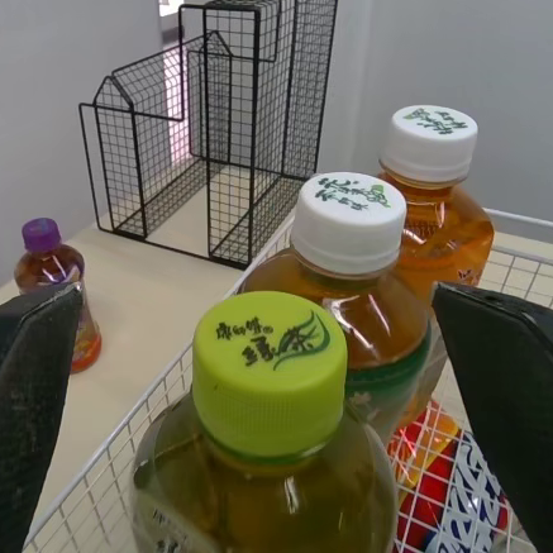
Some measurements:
Picture-wise, does getting the yellow bottle seen at (x=257, y=465) to the white bottle cap seen at (x=349, y=214) require moving it down or up?
A) up B) down
A)

Considering only the image's vertical axis, to reach the lime cap seen at (x=268, y=351), which way does the yellow bottle seen at (x=257, y=465) need to move?
A) down B) up
B)

Tell me whether the yellow bottle seen at (x=257, y=465) is left or right of the white bottle cap seen at (x=349, y=214) in the image.
A) right B) left
B)

Depth from the camera, the white bottle cap seen at (x=349, y=214) as reference: is the yellow bottle seen at (x=257, y=465) closer or farther?
A) closer B) farther
A)

The white bottle cap seen at (x=349, y=214) is staying where it is; to get the lime cap seen at (x=268, y=351) there, must it go farther from the camera or closer to it?
A) closer B) farther
B)

At a 60 millimetres opening, is the white bottle cap seen at (x=349, y=214) too wide for the gripper fingers?
A) Yes B) No
B)

